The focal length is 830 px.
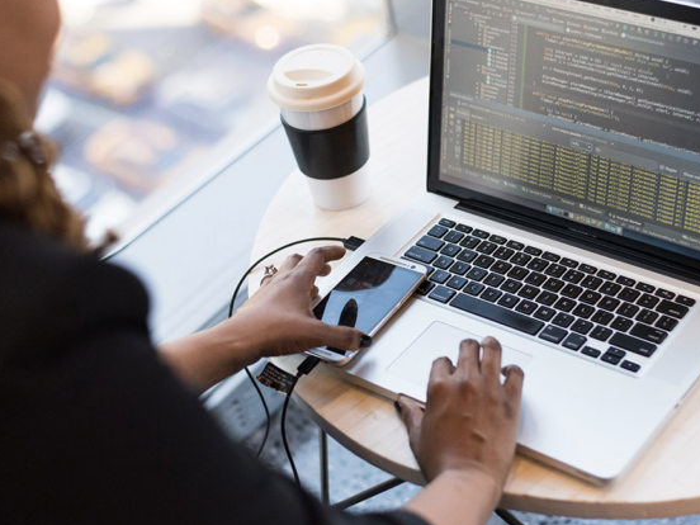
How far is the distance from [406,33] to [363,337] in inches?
54.2

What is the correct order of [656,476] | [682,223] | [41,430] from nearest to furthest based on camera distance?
1. [41,430]
2. [656,476]
3. [682,223]

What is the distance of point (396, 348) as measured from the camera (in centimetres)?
94

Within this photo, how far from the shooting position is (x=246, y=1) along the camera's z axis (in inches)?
77.3

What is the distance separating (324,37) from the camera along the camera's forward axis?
2.12 m

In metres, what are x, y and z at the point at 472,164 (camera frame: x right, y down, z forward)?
(0.16, -0.13, 1.08)

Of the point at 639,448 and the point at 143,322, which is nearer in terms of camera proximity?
the point at 143,322

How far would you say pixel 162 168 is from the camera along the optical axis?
1.90 meters

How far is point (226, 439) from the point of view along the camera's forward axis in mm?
550

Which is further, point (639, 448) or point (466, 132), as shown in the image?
point (466, 132)

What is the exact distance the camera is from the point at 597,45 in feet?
2.95

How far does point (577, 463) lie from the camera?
0.78 metres

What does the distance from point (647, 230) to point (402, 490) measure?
0.85 m

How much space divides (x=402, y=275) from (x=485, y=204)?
0.17 metres

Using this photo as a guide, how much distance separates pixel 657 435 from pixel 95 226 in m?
1.33

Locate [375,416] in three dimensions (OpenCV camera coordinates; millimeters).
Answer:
(28, 166, 896)

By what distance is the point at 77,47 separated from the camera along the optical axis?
5.58 feet

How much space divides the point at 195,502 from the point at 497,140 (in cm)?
66

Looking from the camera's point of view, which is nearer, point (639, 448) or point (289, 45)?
point (639, 448)

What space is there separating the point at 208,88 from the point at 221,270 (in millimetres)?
438

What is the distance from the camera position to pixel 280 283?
100 centimetres

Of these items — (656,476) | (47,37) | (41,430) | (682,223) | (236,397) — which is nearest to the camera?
(41,430)

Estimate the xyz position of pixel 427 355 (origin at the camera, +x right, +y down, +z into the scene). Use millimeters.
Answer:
(87, 104, 924)
